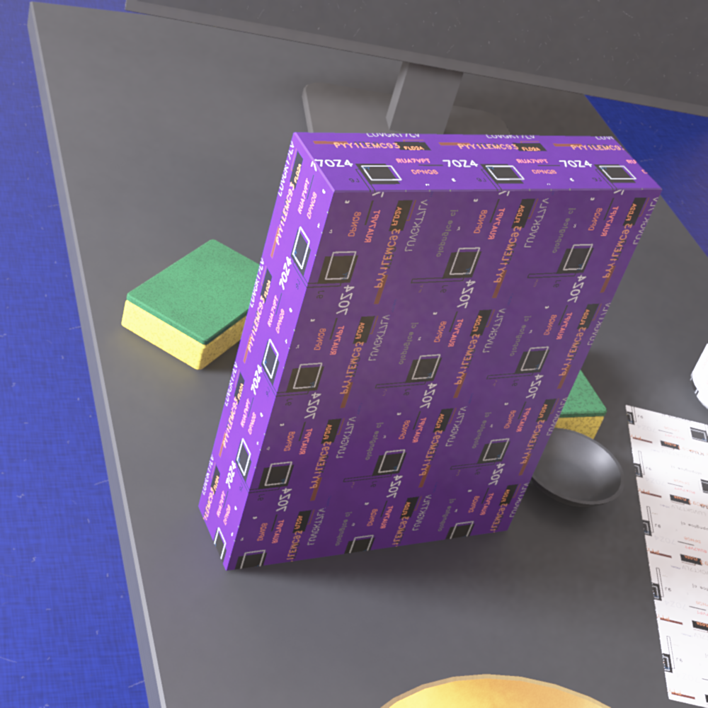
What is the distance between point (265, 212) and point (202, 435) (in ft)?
1.008

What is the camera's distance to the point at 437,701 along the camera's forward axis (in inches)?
29.90

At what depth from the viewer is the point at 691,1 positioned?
1.280 m

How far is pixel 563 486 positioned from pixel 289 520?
0.244m

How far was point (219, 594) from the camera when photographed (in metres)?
0.830

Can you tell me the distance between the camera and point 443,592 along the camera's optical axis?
0.878 metres

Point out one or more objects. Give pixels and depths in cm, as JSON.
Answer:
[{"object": "monitor", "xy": [481, 42], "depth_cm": 128.2}, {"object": "sponge", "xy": [195, 304], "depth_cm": 100.3}]

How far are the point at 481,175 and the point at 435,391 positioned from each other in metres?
0.146

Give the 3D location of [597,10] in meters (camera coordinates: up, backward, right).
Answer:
(0.323, -1.275, 0.230)

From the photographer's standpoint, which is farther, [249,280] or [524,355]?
[249,280]

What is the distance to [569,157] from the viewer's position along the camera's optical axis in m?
0.773

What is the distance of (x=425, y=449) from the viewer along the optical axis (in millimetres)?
844

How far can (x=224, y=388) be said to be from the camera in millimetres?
984

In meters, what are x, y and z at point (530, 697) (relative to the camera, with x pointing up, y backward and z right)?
(-0.198, -0.778, 0.102)

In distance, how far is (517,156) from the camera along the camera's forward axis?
0.758 metres

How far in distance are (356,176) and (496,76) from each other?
65.2cm

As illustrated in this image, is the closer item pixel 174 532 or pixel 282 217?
pixel 282 217

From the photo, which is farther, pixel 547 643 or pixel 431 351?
pixel 547 643
